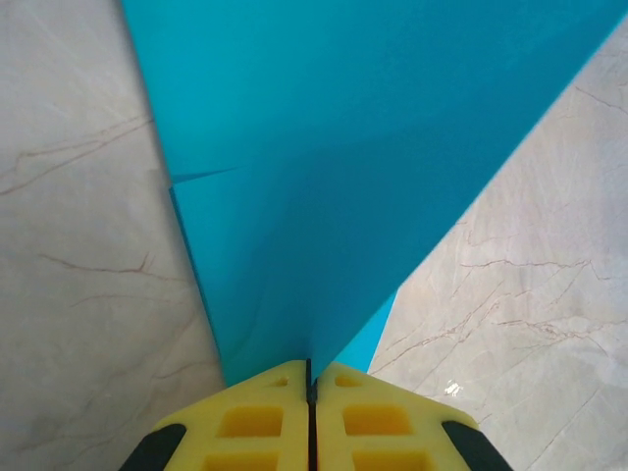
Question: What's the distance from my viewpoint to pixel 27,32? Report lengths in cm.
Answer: In camera coordinates, pixel 27,32 has a depth of 6.4 centimetres.

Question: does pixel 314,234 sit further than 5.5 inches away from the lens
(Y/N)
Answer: N

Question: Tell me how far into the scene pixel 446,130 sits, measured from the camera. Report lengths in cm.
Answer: The distance between the lens and pixel 446,130 is 10.9 centimetres.

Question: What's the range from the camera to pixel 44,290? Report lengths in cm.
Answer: In this image, the depth of pixel 44,290 is roughly 6.6 centimetres.

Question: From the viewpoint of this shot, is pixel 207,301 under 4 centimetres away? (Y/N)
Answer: N

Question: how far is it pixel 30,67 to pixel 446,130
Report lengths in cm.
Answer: Measured in 3D, the distance from pixel 30,67 to pixel 446,130 is 9.7 centimetres.

